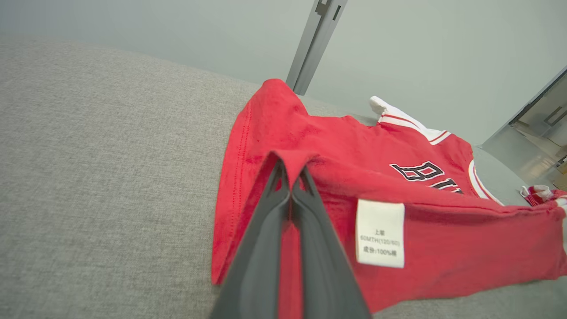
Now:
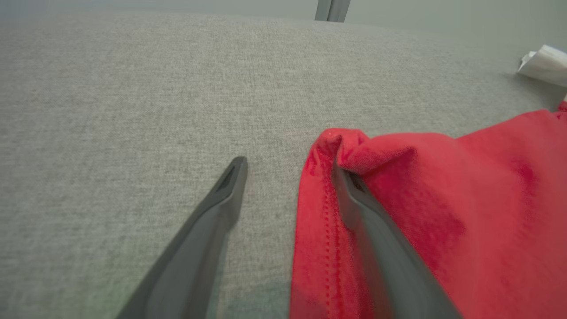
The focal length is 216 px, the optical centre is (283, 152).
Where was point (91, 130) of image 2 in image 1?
[129, 120]
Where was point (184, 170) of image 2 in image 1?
[177, 147]
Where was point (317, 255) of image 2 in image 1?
[235, 191]
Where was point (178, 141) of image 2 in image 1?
[176, 134]
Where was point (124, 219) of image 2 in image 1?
[144, 160]
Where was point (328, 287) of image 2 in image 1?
[236, 202]
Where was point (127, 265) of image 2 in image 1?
[143, 178]
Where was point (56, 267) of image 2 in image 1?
[107, 172]
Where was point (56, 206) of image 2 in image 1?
[109, 149]
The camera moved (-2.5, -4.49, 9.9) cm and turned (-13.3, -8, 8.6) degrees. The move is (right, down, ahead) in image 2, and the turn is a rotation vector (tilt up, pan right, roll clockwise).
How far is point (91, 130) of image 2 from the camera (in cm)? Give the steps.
Same point in image 1: (129, 120)
Lens distortion: too large to triangulate
Depth ≈ 10.2 cm
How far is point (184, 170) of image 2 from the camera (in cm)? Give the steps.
Same point in image 1: (177, 147)
Lens distortion: small
With the camera's turn undone = (177, 147) rotated by (13.3, 8, -8.6) degrees = (207, 111)
Disparity in y = 111 - 170 = -59 px
Pixels from centre = 111 - 152 = -41 px
Depth = (focal length · move down - pixels from centre · move ahead) / disparity = (216 · (-4.49) - (-41) · 9.9) / (-59) = (-969.84 - (-405.9)) / (-59) = -563.94 / (-59) = 9.6 cm
